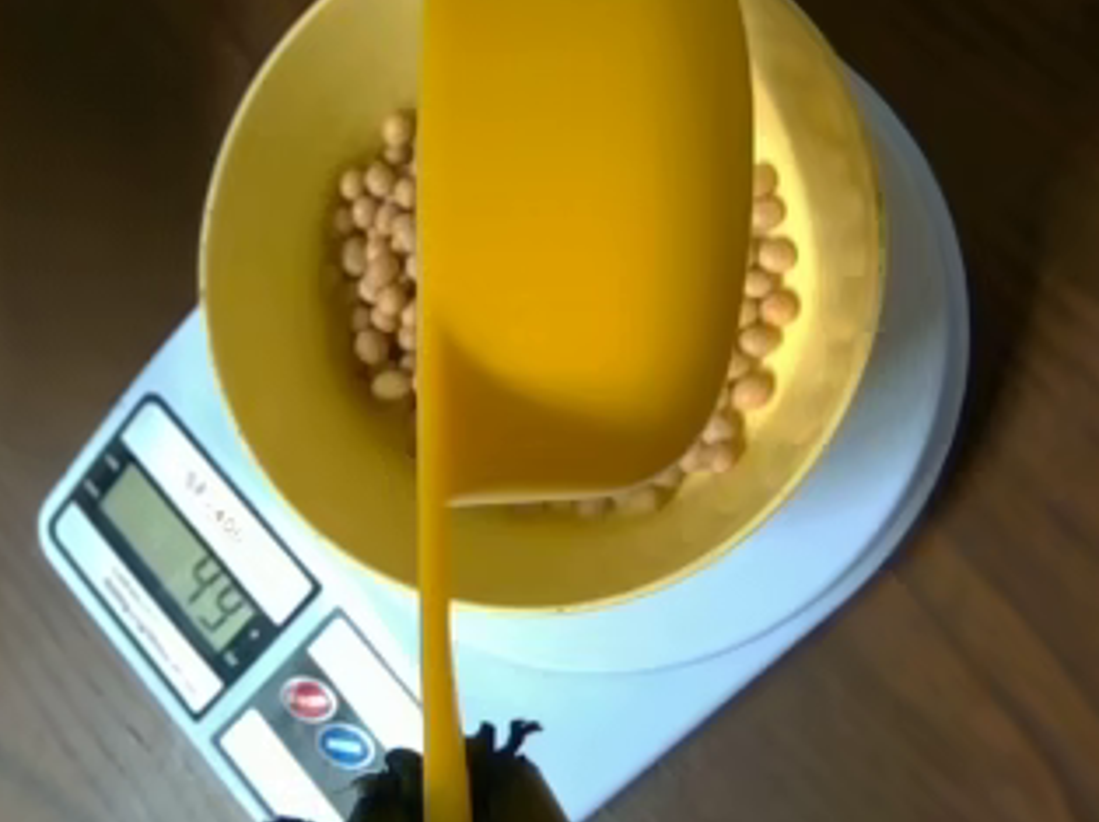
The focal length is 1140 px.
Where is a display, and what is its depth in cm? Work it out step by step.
Location: (194, 578)
Opposite edges: (112, 479), (237, 634)
Size in pixels = √((237 - 112)² + (634 - 479)²) = 199 px
Real size ≈ 5.2 cm
Distance from the camera = focal length · real size / size in pixels = 1140 · 5.2 / 199 = 29.8 cm
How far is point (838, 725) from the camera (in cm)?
25.3
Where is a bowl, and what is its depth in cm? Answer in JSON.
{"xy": [544, 561], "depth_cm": 20.6}
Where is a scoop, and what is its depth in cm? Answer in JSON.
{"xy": [582, 110], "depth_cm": 10.3}
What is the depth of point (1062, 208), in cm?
23.4
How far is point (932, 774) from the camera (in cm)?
24.7
